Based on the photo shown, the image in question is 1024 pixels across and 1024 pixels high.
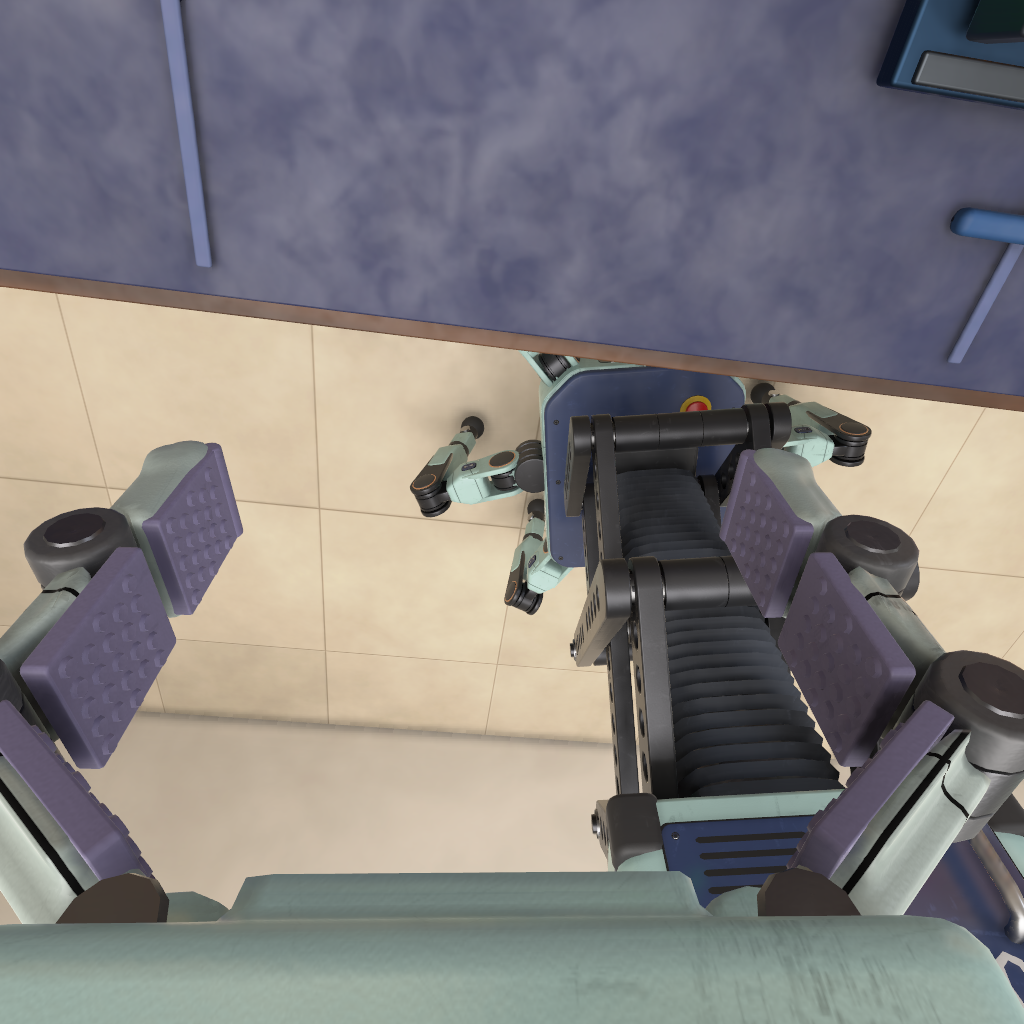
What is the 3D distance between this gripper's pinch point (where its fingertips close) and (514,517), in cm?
131.4

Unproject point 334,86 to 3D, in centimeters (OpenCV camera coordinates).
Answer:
(-10.1, -24.2, 36.7)

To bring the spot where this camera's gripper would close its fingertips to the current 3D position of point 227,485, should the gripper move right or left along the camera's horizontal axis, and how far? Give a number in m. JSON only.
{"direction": "left", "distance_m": 0.053}

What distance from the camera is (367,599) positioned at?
5.199 feet

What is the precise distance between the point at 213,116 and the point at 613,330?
0.275m

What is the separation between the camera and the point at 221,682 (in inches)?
68.65

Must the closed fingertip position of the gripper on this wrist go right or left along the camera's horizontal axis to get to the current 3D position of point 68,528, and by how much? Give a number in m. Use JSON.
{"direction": "left", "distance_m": 0.066}

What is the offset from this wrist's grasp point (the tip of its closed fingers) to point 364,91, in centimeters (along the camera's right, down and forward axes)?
(-7.8, -23.5, 22.9)

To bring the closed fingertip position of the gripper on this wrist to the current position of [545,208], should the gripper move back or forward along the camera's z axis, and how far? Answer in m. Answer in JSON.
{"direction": "forward", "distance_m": 0.266}

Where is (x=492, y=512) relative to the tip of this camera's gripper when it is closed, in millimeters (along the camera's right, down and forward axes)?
(-38, 6, 1305)

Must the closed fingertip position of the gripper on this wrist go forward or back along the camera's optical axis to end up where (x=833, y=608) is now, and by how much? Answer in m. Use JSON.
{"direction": "back", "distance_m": 0.040}

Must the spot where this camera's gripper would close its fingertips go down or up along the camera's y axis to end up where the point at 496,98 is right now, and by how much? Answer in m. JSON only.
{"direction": "up", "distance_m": 0.233}

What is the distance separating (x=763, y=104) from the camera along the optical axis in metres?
0.376

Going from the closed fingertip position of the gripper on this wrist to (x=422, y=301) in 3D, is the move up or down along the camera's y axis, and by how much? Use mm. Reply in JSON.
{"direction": "up", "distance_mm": 137}

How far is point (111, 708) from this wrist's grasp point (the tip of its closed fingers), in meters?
0.077

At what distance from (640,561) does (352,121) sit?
0.378 metres

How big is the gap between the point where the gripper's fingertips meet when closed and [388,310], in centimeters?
33.7

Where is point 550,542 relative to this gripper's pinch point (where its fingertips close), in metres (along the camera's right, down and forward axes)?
(0.073, 0.058, 0.989)

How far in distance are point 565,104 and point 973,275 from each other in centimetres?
29.5

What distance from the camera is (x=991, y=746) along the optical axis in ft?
0.258
